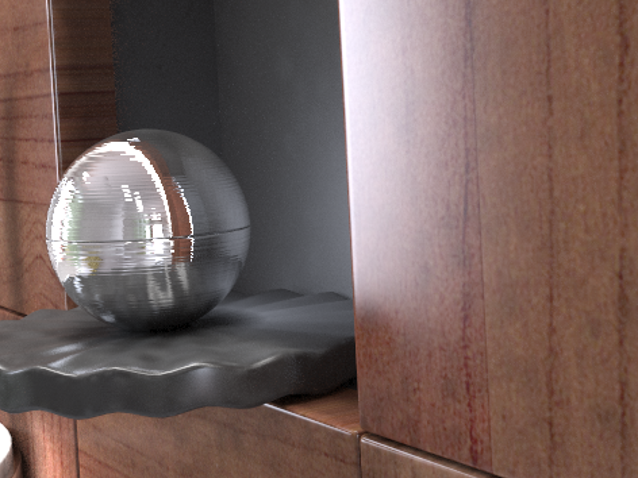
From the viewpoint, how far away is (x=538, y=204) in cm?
38

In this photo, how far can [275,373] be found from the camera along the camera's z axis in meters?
0.53

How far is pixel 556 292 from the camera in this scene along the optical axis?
0.38 meters

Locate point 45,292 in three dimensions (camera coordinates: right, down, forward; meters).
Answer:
(-0.18, 0.03, 0.78)

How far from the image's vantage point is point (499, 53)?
1.28 ft

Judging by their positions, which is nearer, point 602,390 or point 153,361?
point 602,390

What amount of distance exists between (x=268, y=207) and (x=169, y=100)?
3.9 inches

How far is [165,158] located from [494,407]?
0.76ft

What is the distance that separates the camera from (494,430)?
1.35 ft

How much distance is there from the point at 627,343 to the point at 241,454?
26 cm

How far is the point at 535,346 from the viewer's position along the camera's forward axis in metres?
0.39

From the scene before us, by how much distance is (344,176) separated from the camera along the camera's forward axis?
68 cm

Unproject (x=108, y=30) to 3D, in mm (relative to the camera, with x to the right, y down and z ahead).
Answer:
(-133, -132, 752)

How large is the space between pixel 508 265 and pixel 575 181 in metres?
0.04

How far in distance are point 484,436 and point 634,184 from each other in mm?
115

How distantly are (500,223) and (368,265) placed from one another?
0.27 feet

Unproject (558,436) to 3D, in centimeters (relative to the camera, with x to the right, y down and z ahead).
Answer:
(8, 6, 39)

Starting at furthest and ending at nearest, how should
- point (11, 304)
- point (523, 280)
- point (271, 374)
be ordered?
point (11, 304), point (271, 374), point (523, 280)

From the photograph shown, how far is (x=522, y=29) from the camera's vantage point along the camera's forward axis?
38cm

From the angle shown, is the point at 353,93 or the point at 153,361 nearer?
the point at 353,93

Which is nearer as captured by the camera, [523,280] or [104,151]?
[523,280]

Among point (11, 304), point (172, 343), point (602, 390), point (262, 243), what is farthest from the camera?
point (11, 304)

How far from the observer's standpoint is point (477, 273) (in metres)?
0.41
